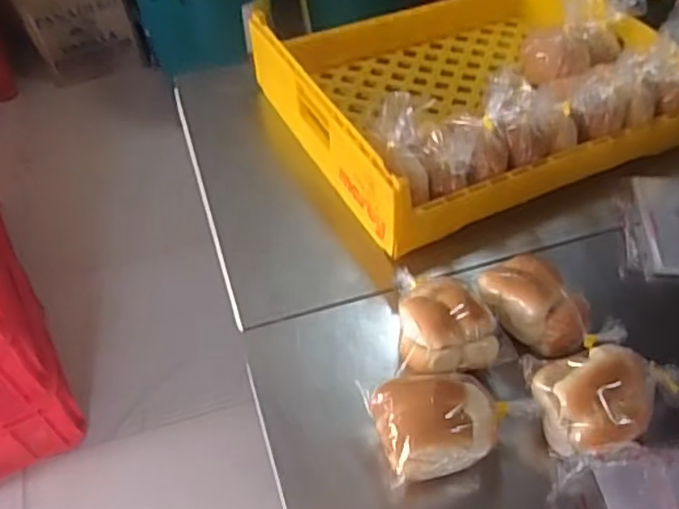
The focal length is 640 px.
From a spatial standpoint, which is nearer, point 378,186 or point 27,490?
point 378,186

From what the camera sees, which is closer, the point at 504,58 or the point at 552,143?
the point at 552,143

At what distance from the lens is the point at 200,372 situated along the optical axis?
1.476 m

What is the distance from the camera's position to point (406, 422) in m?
0.593

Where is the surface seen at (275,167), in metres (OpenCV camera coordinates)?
(-0.096, -0.132, 1.056)

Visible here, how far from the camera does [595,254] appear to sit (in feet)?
2.800

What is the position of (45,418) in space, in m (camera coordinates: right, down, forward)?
(-0.622, 0.358, 1.400)

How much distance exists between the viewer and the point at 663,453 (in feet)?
1.876

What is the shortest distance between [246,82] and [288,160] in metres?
0.199

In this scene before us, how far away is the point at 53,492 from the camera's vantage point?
4.520ft

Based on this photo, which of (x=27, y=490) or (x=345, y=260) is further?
(x=27, y=490)

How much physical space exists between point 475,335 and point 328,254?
250 mm

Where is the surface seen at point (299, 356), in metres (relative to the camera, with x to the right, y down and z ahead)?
(-0.045, 0.123, 0.755)

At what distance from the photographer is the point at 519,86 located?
2.730ft

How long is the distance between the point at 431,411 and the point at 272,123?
66.4 cm

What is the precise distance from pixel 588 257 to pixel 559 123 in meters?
0.194

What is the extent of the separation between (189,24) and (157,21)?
90mm

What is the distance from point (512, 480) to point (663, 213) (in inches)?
18.91

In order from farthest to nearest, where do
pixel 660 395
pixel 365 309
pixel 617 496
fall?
pixel 365 309 > pixel 660 395 > pixel 617 496

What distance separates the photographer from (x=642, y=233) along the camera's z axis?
0.843 metres

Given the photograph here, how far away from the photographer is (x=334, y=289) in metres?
0.816

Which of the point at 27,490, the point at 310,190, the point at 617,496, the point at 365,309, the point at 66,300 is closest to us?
the point at 617,496

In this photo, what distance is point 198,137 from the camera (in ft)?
3.587
